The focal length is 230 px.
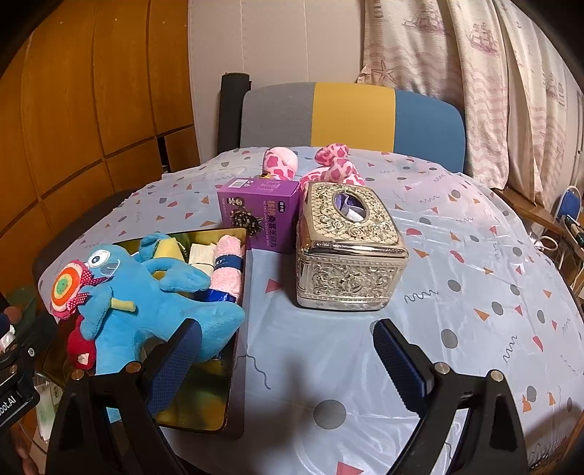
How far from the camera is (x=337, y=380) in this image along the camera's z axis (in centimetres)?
19.8

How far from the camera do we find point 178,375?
0.256 ft

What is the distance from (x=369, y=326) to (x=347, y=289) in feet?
0.196

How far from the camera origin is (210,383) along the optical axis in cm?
19.5

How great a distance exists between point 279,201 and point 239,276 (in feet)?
0.378

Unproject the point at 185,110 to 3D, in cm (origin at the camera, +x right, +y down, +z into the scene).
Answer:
(-67.1, -95.5, 114.6)

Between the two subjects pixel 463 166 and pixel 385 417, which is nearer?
pixel 385 417

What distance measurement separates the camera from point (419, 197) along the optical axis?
52.0 cm

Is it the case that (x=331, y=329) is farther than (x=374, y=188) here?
No

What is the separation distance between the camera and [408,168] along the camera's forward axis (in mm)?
657

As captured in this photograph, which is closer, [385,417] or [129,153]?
[385,417]

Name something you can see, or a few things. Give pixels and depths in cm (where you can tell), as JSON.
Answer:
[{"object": "purple carton", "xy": [259, 216], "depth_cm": 32.6}, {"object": "tray", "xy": [204, 402], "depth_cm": 17.9}, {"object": "pink spotted plush", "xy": [329, 164]}, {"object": "ornate metal tissue box", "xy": [347, 252], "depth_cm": 21.3}, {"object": "rolled pink towel", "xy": [228, 267], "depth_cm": 28.1}]

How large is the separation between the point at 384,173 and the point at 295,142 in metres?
0.488

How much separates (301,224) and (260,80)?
1256 millimetres

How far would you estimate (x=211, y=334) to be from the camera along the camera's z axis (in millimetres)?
159

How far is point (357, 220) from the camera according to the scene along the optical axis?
0.785 feet

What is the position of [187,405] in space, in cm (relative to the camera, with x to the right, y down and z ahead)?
(-10.1, 15.1, 17.3)

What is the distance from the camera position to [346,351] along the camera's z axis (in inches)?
8.86
